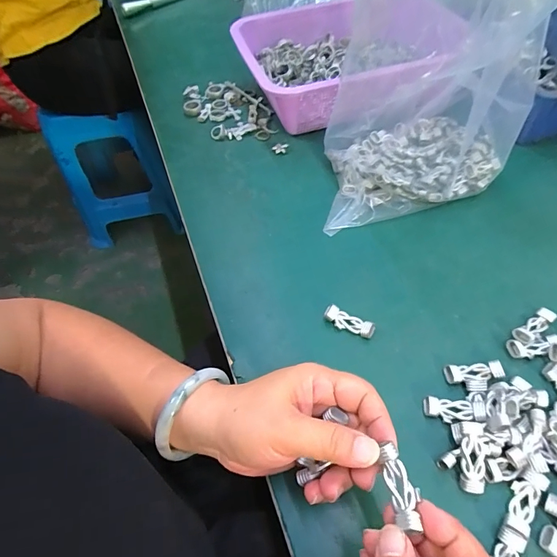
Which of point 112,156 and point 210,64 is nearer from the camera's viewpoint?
point 210,64

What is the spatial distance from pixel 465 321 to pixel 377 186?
18.2 centimetres

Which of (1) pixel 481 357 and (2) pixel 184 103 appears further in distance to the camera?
(2) pixel 184 103

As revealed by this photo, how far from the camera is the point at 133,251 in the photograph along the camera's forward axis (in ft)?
4.374

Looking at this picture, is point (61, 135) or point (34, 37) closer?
point (34, 37)

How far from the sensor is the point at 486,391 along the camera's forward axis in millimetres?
296

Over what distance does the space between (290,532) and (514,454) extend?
16.4 centimetres

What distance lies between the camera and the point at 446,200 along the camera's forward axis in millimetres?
422

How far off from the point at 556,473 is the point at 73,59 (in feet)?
3.505

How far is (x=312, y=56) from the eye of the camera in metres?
0.556

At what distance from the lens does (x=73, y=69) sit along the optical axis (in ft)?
2.839

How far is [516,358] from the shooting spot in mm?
316

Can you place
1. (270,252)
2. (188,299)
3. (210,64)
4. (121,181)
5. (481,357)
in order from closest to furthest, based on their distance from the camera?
(481,357) < (270,252) < (210,64) < (188,299) < (121,181)

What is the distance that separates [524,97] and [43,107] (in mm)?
1080

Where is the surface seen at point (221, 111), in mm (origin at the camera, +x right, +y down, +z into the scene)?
(-81, -239, 543)

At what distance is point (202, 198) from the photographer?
45.0 centimetres

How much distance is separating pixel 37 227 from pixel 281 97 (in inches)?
51.45

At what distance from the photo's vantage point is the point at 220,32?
0.682 metres

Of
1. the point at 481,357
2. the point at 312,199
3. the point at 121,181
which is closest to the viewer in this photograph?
the point at 481,357

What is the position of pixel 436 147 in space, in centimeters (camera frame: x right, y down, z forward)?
(18.2, -15.1, 43.8)

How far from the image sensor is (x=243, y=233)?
0.414 meters

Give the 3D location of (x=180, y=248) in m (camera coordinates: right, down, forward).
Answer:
(-0.327, -0.099, 1.269)

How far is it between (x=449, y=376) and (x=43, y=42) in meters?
1.074
